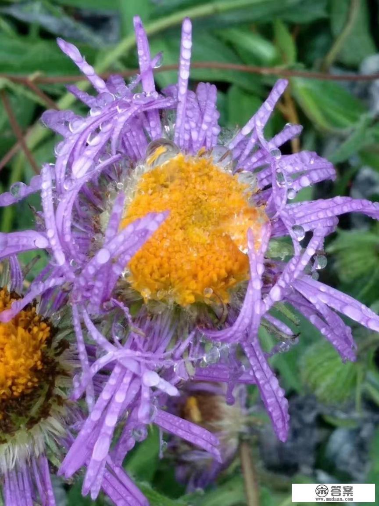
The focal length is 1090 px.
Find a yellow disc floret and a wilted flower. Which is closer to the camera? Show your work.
Yellow disc floret: pixel (191, 231), depth ≈ 10.4 cm
Wilted flower: pixel (215, 422), depth ≈ 13.8 cm
Depths: 10.4 < 13.8
Closer: yellow disc floret
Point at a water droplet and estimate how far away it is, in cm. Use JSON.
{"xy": [160, 152], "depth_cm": 10.9}
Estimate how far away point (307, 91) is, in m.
0.16
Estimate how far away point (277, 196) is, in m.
0.11
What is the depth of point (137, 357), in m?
0.10
